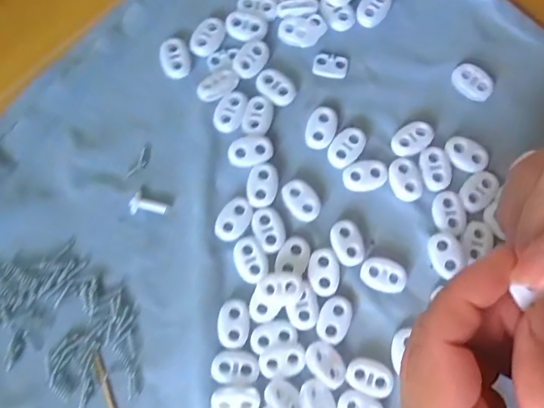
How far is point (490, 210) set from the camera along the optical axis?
0.778 ft

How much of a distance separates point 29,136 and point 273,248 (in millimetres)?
141

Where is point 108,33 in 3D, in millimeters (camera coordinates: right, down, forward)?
(-89, -93, 259)

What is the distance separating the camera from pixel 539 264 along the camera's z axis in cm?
15.2

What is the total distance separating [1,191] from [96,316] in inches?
3.18

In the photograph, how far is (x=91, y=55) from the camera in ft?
0.850

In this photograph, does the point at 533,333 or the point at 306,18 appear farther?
the point at 306,18

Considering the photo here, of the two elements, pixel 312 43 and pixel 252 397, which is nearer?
pixel 252 397

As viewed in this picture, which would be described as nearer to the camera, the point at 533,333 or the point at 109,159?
the point at 533,333

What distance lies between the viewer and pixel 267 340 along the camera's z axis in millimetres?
227

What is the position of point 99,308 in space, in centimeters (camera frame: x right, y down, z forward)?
(-8.5, 5.1, 23.4)

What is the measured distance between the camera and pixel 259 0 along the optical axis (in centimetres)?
26.0

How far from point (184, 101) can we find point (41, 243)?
0.103 m

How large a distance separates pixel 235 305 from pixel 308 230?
2.02 inches

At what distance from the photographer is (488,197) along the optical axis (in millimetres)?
237

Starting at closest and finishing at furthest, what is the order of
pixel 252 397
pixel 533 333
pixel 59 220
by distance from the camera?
1. pixel 533 333
2. pixel 252 397
3. pixel 59 220

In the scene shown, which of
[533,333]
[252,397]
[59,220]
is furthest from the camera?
[59,220]

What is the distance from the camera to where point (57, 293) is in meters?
0.235

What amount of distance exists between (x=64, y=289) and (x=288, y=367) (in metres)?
0.116

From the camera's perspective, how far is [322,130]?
0.807ft

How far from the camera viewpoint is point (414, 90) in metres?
0.255

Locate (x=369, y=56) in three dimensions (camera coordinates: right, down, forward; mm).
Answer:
(52, -80, 257)

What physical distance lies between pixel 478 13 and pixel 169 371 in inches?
9.77
